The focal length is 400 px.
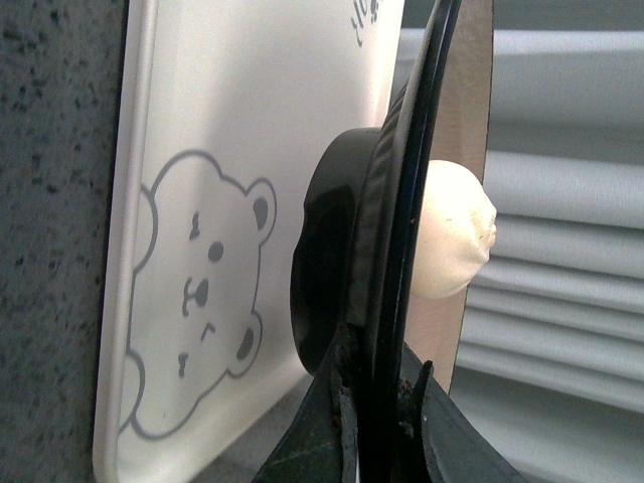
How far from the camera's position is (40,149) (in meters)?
0.096

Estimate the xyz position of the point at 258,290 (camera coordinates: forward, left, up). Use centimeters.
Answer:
(21.0, 3.4, -2.3)

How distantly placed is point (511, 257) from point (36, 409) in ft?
1.178

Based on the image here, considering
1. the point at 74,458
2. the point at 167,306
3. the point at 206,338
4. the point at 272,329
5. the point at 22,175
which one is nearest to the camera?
the point at 22,175

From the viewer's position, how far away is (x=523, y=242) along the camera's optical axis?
1.165 ft

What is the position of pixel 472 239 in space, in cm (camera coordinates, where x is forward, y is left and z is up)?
(14.1, -5.3, 0.2)

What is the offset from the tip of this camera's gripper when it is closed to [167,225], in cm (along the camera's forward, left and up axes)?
(3.6, 6.1, 3.0)

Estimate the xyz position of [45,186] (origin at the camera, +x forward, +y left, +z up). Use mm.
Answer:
(99, 69, 15)

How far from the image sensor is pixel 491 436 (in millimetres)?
385

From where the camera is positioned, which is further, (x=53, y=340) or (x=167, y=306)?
(x=167, y=306)

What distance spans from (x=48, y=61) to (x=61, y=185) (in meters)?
0.030

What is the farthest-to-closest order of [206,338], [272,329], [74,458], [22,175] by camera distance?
1. [272,329]
2. [206,338]
3. [74,458]
4. [22,175]

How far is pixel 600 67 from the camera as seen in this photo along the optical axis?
0.327 meters

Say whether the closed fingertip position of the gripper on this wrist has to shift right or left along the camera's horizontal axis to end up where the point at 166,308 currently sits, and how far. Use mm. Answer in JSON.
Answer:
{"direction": "left", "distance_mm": 64}

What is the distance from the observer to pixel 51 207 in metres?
0.101

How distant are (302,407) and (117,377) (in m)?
0.077

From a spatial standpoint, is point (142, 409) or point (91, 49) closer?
point (91, 49)

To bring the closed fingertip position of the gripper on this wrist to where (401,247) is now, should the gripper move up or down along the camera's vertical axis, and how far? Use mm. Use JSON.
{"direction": "up", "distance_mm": 22}

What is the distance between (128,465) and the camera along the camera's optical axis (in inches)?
5.21

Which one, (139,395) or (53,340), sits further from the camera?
(139,395)

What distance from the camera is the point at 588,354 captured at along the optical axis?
1.110 feet

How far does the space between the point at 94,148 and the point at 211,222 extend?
0.187ft

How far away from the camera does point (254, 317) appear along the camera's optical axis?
0.697ft

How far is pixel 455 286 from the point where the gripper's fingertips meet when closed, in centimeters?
6.5

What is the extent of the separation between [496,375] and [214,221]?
14.00 inches

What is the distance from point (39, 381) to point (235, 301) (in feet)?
0.302

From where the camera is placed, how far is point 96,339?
12.0 centimetres
